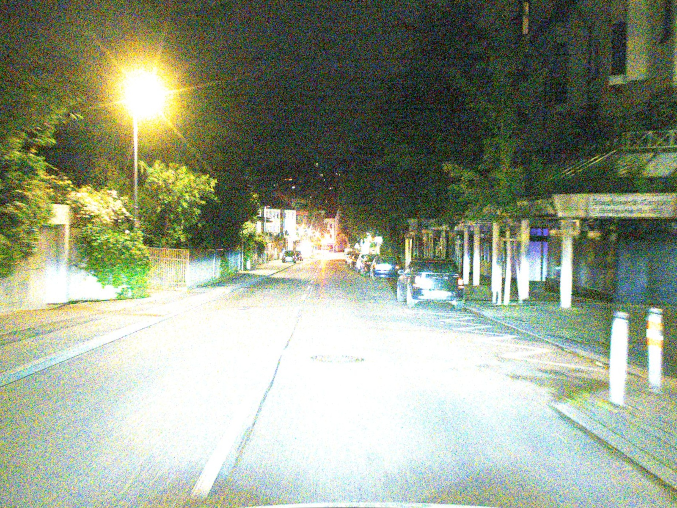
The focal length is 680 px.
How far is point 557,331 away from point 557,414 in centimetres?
801

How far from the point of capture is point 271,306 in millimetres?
19764

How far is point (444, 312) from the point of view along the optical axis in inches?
761

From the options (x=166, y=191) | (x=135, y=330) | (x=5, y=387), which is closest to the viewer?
(x=5, y=387)

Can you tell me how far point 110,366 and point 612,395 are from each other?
6.43 meters

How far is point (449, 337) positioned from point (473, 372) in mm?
4018

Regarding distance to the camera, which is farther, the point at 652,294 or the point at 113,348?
the point at 652,294

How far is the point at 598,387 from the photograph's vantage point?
321 inches

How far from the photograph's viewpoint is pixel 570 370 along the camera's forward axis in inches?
374

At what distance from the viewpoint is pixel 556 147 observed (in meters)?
27.7

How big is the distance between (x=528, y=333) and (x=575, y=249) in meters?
10.2

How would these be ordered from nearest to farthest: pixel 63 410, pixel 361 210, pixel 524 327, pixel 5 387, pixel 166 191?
pixel 63 410
pixel 5 387
pixel 524 327
pixel 166 191
pixel 361 210

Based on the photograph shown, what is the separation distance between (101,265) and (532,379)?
15969 millimetres

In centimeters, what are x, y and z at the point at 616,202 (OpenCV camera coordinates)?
(723, -127, 1774)

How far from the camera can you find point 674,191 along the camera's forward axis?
17196 mm

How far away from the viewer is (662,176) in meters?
17.7

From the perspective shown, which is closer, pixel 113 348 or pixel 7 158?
pixel 113 348

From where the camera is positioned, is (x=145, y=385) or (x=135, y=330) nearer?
(x=145, y=385)

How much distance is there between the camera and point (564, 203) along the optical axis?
18.5 meters

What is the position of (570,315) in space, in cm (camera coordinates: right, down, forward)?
(597, 151, 1757)

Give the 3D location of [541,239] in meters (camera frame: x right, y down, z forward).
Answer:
(8.67, -0.58, 29.08)

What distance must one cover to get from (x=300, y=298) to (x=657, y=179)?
11.7 meters

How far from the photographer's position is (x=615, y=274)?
2011cm
